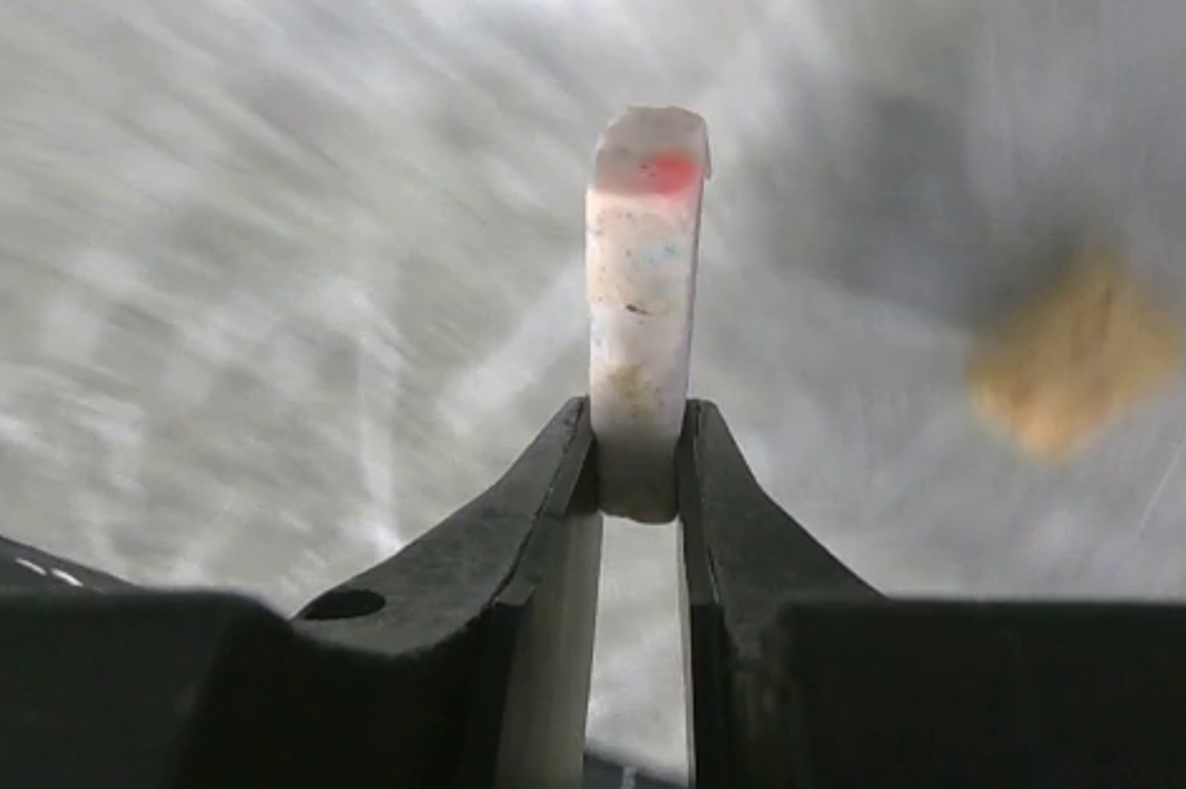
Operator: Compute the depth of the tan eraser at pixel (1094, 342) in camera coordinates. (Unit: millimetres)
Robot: 164 mm
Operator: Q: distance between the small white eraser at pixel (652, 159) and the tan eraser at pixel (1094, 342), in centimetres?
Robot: 9.4 cm
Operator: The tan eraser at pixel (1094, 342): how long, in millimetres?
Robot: 35 mm
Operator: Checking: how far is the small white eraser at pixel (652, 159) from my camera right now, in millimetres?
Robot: 108 mm
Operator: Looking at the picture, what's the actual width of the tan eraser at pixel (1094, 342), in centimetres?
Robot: 2.5 cm
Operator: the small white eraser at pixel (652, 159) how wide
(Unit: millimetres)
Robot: 13 mm
